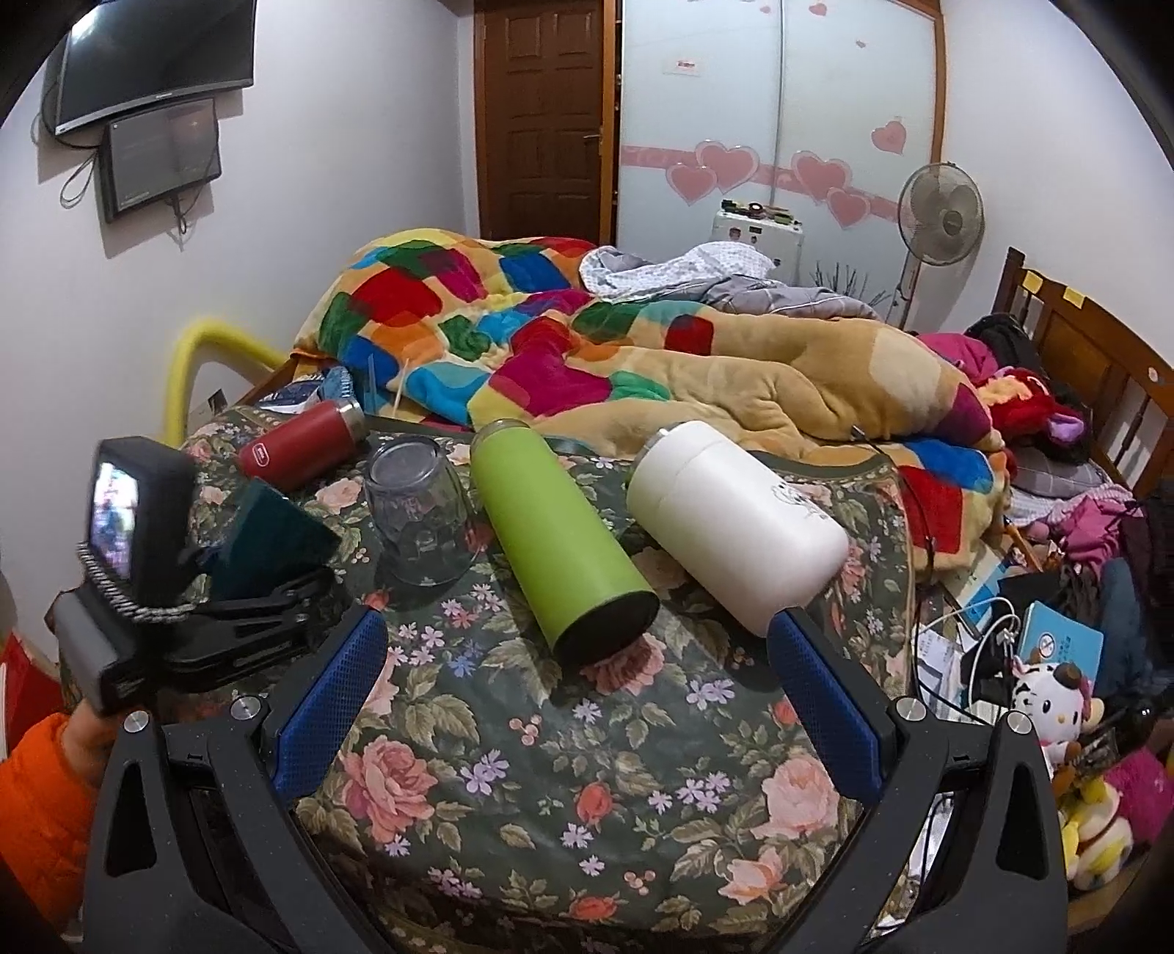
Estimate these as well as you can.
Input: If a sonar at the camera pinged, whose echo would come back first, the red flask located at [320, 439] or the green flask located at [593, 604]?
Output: the green flask
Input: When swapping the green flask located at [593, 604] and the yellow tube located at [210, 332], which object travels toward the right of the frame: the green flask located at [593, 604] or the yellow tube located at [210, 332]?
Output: the yellow tube
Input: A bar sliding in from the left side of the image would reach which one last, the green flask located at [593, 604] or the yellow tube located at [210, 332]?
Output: the green flask
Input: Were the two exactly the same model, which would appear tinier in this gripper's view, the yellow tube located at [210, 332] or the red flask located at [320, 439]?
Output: the yellow tube
